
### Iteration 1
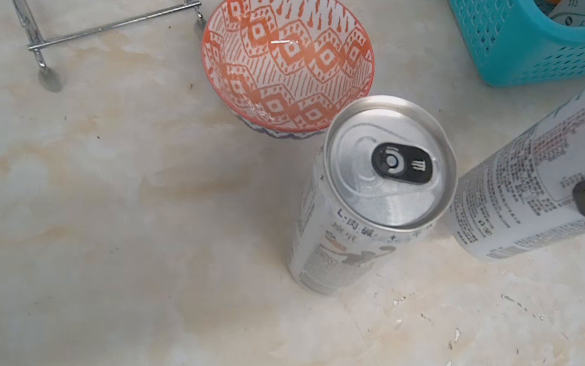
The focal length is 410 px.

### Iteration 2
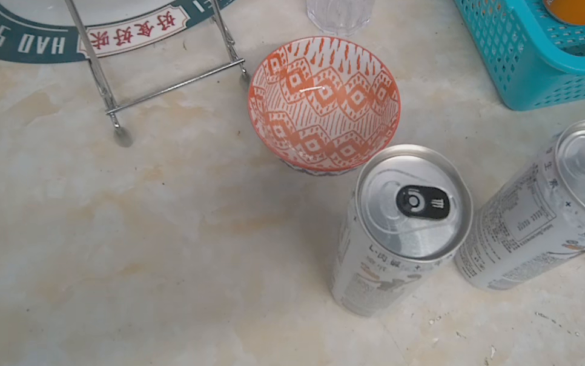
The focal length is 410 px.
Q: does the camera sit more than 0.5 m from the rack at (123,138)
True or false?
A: false
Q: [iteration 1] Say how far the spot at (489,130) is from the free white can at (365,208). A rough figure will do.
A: Best guess: 0.24 m.
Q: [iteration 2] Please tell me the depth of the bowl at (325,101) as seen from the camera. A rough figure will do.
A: It's about 0.35 m away.
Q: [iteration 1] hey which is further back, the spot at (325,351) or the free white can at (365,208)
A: the spot at (325,351)
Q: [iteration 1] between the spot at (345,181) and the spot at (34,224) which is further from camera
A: The spot at (34,224) is farther.
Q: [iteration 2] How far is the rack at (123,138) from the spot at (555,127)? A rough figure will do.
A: That's roughly 0.38 m.
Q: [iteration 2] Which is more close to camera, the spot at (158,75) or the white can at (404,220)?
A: The white can at (404,220) is closer.
